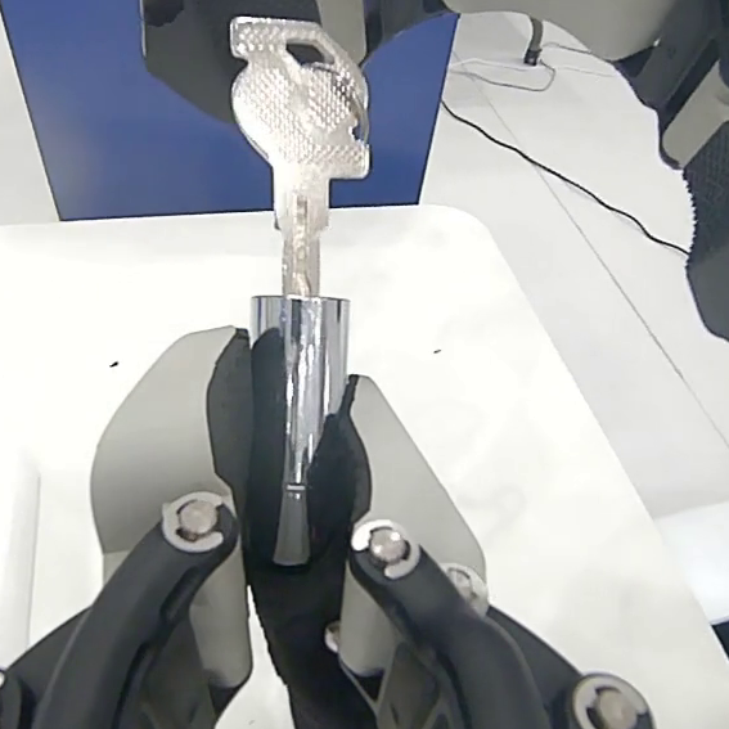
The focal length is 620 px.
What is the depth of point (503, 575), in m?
0.375
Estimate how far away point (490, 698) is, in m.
0.068
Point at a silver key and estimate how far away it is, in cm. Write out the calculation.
Pixel: (301, 118)
Opposite edges: (298, 22), (304, 294)
Apparent span = sqrt((304 - 298)**2 + (294 - 22)**2) = 272 px
Physical span ~ 5.1 cm
Depth = focal length * physical span / apparent span = 620 * 5.1 / 272 = 11.6 cm
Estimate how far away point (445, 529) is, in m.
0.093
